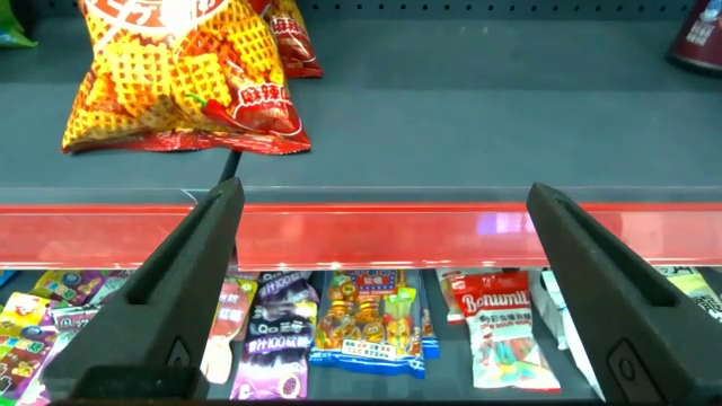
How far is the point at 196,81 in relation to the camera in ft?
0.660

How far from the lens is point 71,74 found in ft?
0.955

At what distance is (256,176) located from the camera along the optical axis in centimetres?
22.2

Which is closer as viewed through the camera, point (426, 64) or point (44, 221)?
point (44, 221)

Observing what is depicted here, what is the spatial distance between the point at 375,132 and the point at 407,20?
0.206 metres

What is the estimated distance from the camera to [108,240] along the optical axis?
203mm

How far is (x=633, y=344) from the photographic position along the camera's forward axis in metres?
0.080

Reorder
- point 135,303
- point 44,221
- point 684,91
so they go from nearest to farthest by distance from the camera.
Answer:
1. point 135,303
2. point 44,221
3. point 684,91

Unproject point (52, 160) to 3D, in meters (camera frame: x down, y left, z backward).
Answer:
(-0.028, 0.184, -0.218)

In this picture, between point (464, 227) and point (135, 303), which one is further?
point (464, 227)

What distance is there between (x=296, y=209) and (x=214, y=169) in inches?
2.18

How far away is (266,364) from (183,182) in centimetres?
38.7

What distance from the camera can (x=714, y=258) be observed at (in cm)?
21.5

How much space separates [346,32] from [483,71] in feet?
0.474

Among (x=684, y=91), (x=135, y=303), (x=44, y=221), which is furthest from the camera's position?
(x=684, y=91)

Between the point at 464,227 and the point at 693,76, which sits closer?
the point at 464,227

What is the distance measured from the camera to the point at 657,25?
39.8 cm

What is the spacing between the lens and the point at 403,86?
0.979 feet

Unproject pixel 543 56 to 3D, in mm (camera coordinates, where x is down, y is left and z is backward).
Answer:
(-140, -170, -340)

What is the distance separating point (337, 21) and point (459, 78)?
6.30 inches

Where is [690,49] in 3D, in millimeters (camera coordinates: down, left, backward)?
(-136, -284, -313)

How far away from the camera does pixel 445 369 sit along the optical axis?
0.523 meters

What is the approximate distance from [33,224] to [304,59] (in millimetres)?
203
